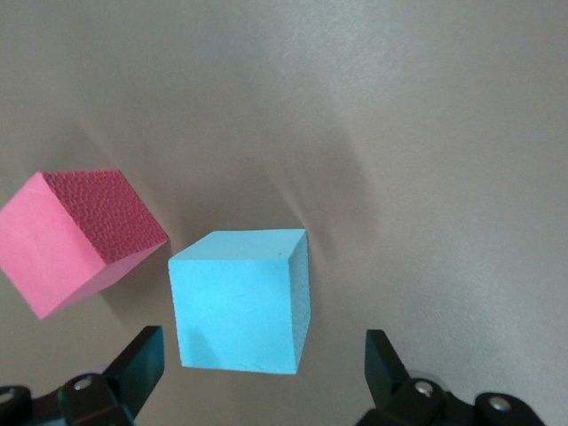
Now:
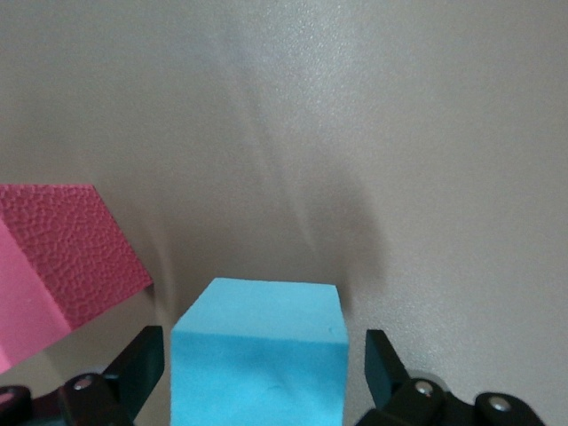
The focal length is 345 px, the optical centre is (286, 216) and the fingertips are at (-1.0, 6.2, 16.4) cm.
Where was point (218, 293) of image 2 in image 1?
[211, 239]
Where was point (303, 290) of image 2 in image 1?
[278, 234]
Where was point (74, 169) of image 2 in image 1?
[102, 159]
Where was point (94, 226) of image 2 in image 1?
[120, 198]
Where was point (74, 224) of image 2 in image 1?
[104, 197]
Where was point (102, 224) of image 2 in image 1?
[126, 197]
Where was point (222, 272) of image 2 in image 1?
[219, 227]
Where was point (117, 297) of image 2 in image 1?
[139, 247]
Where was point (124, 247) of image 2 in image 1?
[145, 213]
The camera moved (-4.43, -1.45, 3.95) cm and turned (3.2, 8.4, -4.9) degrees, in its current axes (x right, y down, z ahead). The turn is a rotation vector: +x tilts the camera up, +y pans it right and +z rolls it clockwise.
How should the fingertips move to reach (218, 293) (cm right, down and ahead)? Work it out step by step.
Same point in image 1: (211, 239)
Lens distortion: small
With the camera's turn undone = (211, 239) rotated by (-3.2, -8.4, 4.9) degrees = (153, 251)
Parallax in x = 153 - 218 = -65 px
Pixels from centre = 153 - 286 = -133 px
Depth = (focal length × move right - pixels from centre × move ahead) / parallax = (345 × (-4.43) - (-133) × 3.95) / (-65) = (-1528.35 - (-525.35)) / (-65) = -1003 / (-65) = 15.4 cm
Right of the camera = (x - centre x) × depth / focal length = (218 - 286) × 15.4 / 345 = -3.0 cm
Down from the camera = (y - centre y) × depth / focal length = (293 - 216) × 15.4 / 345 = 3.4 cm
Offset = (right, down, depth) - fingertips = (-3.0, 3.4, 15.4) - (-1.0, 6.2, 16.4) = (-2.0, -2.8, -1.0) cm
Would closing now pinch that exact spot? no
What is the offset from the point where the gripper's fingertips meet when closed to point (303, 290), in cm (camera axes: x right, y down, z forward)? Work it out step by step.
Same point in image 1: (278, 234)
Lens distortion: small
With the camera's turn undone = (278, 234) rotated by (-3.2, -8.4, 4.9) degrees = (224, 251)
Parallax in x = 224 - 303 = -79 px
Pixels from centre = 224 - 286 = -62 px
Depth = (focal length × move right - pixels from centre × move ahead) / parallax = (345 × (-4.43) - (-62) × 3.95) / (-79) = (-1528.35 - (-244.9)) / (-79) = -1283.45 / (-79) = 16.2 cm
Right of the camera = (x - centre x) × depth / focal length = (303 - 286) × 16.2 / 345 = 0.8 cm
Down from the camera = (y - centre y) × depth / focal length = (290 - 216) × 16.2 / 345 = 3.5 cm
Offset = (right, down, depth) - fingertips = (0.8, 3.5, 16.2) - (-1.0, 6.2, 16.4) = (1.8, -2.7, -0.2) cm
Would closing now pinch that exact spot? no
